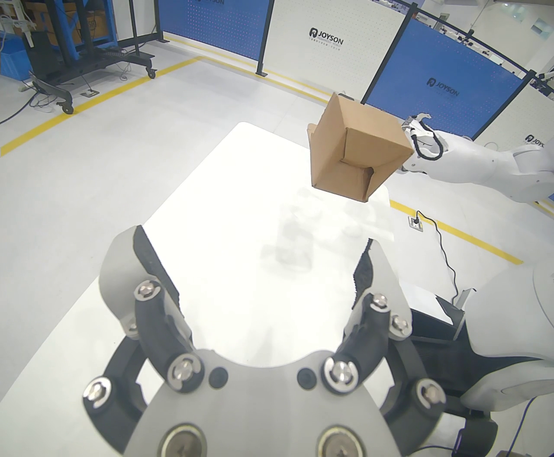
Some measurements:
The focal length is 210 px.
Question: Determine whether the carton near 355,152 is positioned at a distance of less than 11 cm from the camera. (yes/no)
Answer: no

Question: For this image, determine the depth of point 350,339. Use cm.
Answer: about 7.3 cm

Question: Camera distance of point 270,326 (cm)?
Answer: about 36.9 cm

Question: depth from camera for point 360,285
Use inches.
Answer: about 4.0 in

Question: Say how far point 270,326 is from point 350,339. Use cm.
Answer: about 32.4 cm

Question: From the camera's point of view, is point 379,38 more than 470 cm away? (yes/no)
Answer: no

